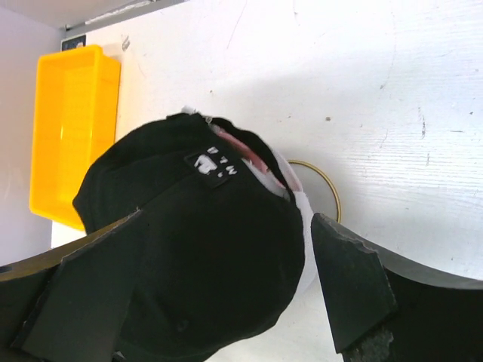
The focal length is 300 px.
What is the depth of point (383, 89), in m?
0.358
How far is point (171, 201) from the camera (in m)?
0.200
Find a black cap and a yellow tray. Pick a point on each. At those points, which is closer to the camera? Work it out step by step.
Black cap: pixel (222, 267), depth: about 20.1 cm
Yellow tray: pixel (78, 79), depth: about 70.9 cm
Depths: 20.1 < 70.9
Closer: black cap
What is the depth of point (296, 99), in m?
0.418
